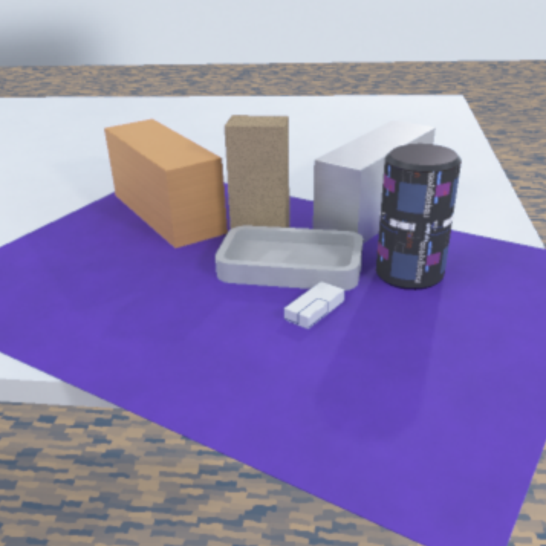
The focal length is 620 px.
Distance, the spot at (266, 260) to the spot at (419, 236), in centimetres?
15.8
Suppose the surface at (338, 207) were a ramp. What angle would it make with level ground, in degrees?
90
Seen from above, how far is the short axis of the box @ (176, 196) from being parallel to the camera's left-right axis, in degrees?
31
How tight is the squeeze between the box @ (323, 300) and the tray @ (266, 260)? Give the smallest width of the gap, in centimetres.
0.7
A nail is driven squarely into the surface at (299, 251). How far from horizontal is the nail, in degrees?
89
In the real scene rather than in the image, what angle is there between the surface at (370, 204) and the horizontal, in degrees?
90
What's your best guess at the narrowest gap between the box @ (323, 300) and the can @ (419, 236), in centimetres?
5.0
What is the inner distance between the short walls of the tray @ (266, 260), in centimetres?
12.6
